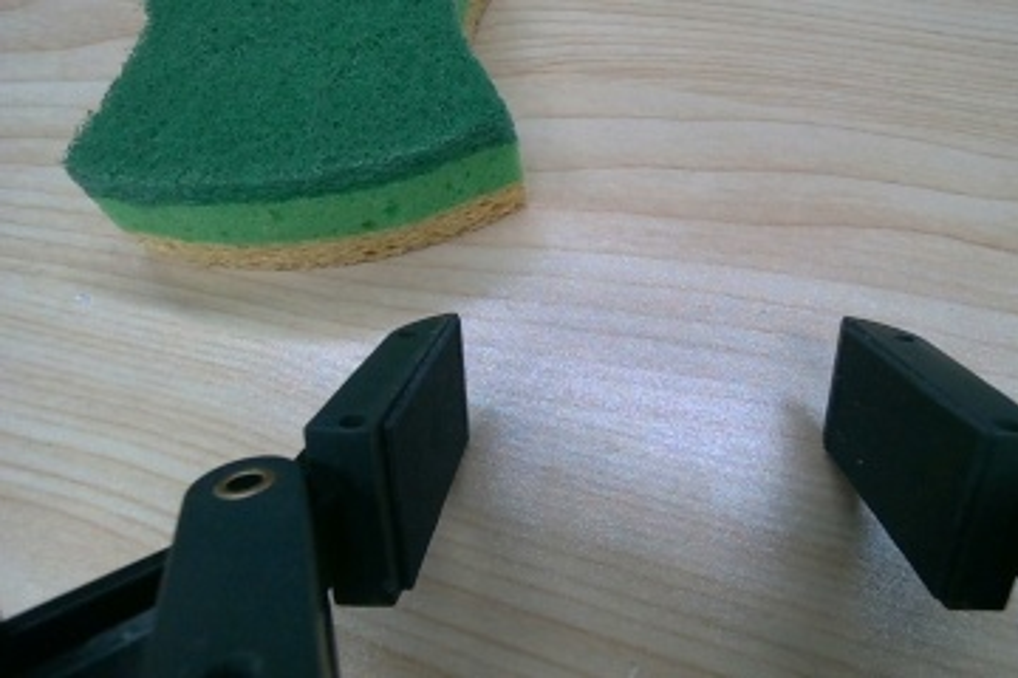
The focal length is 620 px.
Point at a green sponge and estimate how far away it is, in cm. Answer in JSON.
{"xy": [295, 128], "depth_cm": 10.5}
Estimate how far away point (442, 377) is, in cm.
8.5
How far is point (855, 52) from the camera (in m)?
0.16
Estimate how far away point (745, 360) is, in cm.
11.6
